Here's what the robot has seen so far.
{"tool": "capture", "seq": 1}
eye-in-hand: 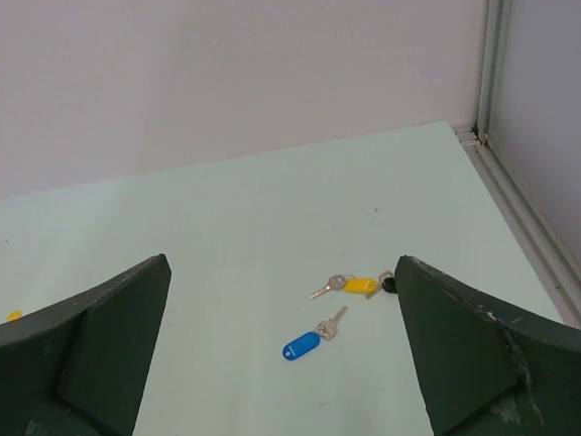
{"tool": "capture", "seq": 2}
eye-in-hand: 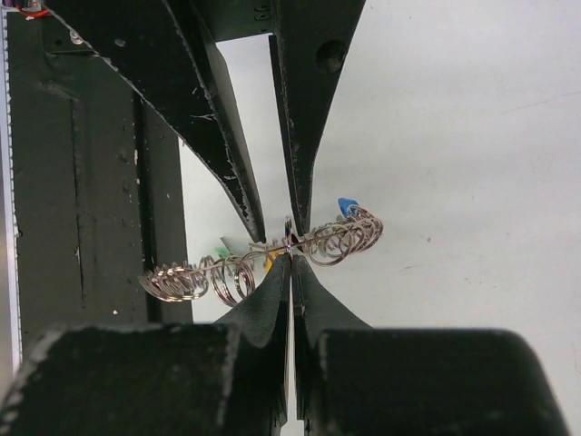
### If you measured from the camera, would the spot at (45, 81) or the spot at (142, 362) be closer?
The spot at (142, 362).

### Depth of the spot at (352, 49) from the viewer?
Approx. 381 millimetres.

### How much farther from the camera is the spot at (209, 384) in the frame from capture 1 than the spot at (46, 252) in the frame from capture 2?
120 millimetres.

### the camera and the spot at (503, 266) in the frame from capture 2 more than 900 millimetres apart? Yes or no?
No.

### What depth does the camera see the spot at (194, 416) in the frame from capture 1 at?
Approx. 437 millimetres.

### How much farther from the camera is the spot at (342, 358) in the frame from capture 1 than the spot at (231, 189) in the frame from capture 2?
322 millimetres.

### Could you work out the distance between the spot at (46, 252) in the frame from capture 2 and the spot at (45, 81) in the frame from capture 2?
Approx. 172 millimetres.

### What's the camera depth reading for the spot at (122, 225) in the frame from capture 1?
Approx. 726 millimetres.

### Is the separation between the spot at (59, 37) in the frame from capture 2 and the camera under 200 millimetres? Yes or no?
No.

